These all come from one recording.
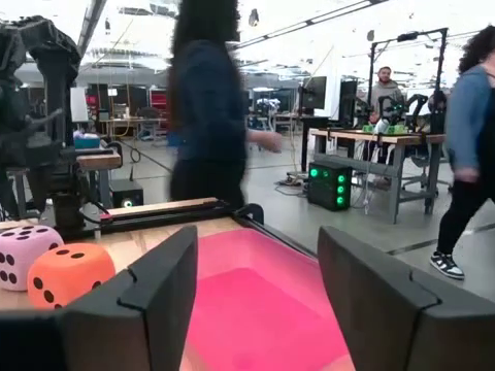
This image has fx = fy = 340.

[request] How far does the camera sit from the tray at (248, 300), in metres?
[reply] 0.48
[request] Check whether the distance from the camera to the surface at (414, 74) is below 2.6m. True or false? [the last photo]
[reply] False.
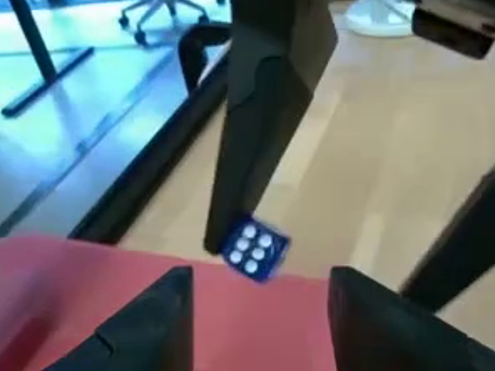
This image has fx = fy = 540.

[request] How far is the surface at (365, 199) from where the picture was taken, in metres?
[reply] 0.34
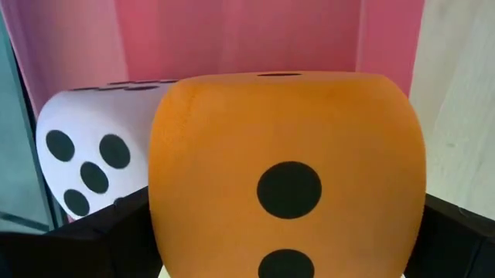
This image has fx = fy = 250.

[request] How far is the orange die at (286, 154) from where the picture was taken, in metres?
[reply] 0.06
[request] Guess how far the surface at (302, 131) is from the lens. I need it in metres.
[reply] 0.06
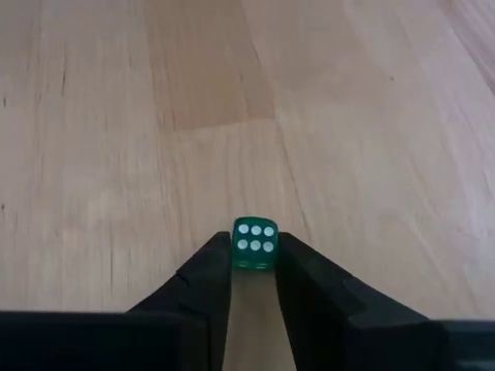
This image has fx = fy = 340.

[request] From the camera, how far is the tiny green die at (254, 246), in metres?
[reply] 0.10
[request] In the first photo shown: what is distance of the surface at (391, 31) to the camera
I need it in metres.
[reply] 5.01
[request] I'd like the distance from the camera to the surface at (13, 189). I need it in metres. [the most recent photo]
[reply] 0.11
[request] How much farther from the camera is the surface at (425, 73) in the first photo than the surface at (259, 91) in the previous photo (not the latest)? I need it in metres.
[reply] 4.18
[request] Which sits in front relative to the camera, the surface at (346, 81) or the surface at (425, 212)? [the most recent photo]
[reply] surface at (425, 212)
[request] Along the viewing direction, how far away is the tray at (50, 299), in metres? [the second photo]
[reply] 0.26
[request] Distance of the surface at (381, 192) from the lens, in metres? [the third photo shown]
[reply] 0.07
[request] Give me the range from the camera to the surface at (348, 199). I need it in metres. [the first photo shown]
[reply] 3.69
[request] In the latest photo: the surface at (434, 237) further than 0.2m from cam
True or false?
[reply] False.
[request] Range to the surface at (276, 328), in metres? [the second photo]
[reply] 0.27
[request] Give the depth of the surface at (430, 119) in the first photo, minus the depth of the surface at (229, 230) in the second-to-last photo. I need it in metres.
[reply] 3.33
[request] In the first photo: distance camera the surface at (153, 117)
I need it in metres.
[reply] 5.25
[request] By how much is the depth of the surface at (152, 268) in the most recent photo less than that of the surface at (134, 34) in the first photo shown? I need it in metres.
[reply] 4.88
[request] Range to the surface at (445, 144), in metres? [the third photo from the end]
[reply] 0.37
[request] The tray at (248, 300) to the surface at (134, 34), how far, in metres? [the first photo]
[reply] 5.43
